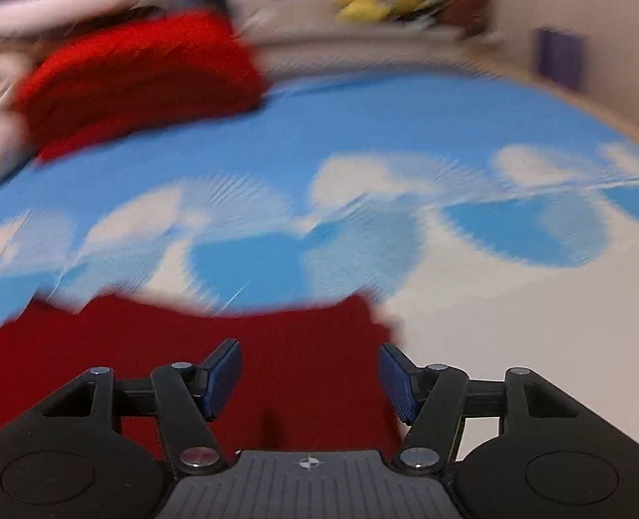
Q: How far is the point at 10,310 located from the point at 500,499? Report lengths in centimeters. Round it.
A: 50 cm
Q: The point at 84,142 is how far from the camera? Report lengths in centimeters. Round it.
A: 71 cm
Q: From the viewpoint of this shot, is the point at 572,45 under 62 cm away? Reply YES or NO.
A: NO
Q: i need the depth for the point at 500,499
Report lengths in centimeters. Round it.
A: 4 cm
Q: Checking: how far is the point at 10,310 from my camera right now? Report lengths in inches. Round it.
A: 13 in
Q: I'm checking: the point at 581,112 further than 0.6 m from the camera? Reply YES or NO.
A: YES
